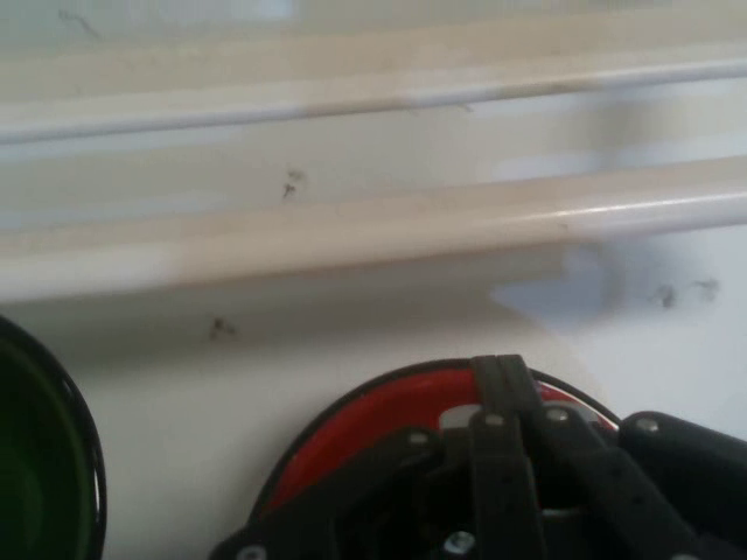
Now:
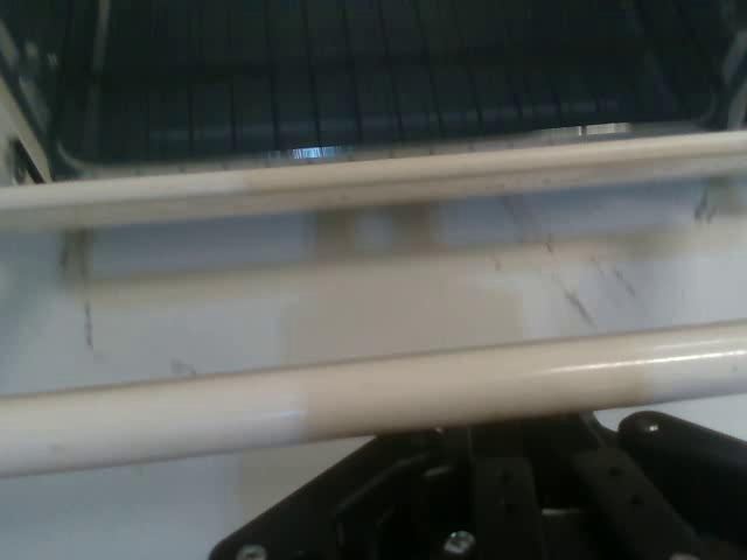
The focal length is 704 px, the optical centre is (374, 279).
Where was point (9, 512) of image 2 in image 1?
out of view
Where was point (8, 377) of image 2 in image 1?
out of view
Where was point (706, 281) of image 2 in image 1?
out of view
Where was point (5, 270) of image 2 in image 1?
out of view
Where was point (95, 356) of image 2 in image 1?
out of view
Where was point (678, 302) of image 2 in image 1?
out of view
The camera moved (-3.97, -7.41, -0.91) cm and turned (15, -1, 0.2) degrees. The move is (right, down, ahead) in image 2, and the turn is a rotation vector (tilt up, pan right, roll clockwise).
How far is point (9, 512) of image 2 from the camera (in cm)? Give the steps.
Same point in image 1: out of view, so can't triangulate
Estimated depth ~ 32.6 cm
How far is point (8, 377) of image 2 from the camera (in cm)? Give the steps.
Same point in image 1: out of view, so can't triangulate
Estimated depth ~ 35.7 cm
